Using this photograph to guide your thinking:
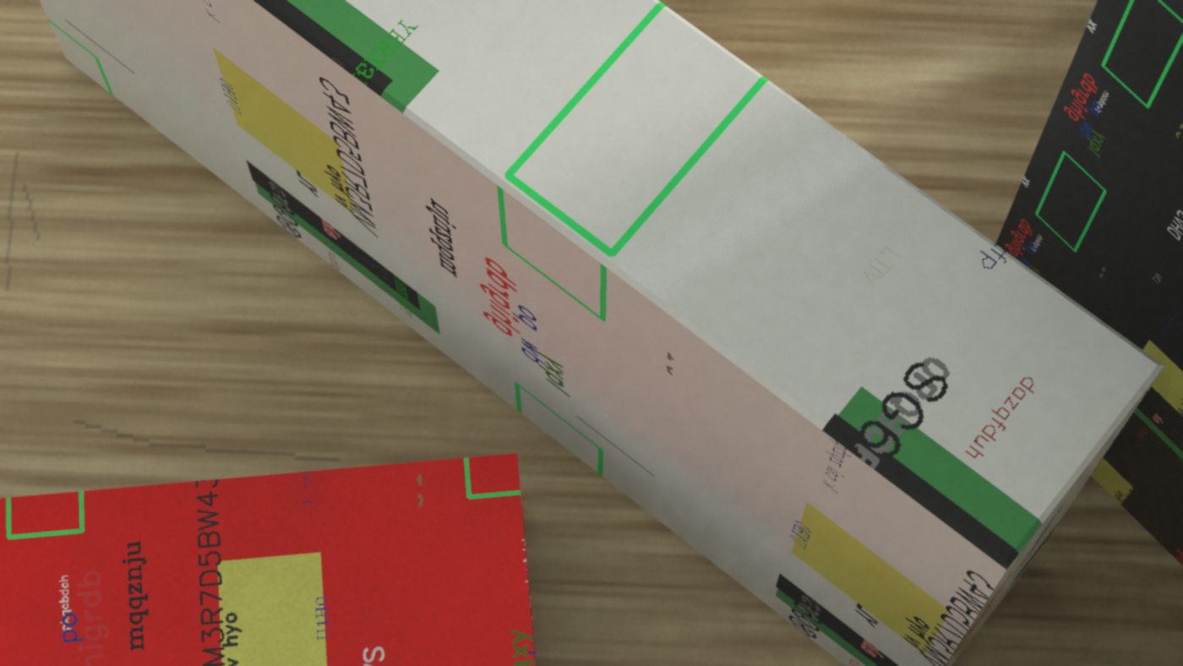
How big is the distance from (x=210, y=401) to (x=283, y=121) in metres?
0.067

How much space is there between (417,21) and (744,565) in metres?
0.114

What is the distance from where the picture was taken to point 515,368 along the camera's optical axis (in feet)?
1.324

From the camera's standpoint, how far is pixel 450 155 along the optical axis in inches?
13.23

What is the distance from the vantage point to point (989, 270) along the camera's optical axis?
327mm

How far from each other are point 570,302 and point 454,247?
0.089 feet

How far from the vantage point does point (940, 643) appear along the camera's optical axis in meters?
0.362

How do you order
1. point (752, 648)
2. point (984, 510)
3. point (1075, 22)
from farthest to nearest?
1. point (1075, 22)
2. point (752, 648)
3. point (984, 510)

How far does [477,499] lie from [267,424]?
0.054 m

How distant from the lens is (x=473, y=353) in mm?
415

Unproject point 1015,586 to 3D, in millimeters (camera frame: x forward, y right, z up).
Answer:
(416, 72, -43)

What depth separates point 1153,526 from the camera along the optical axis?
0.415m

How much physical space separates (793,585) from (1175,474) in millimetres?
64

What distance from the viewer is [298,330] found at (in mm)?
431

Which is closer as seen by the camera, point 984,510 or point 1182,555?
point 984,510

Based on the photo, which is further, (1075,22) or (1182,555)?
(1075,22)

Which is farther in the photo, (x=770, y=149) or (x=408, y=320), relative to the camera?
(x=408, y=320)

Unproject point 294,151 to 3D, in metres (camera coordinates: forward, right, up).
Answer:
(0.391, -0.047, 0.029)

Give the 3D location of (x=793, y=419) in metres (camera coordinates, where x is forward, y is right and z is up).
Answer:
(0.325, 0.027, -0.011)

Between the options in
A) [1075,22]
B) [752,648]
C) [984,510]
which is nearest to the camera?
[984,510]

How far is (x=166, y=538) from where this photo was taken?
38.6cm

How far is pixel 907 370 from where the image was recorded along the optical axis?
323mm

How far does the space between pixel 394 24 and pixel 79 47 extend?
0.115 meters
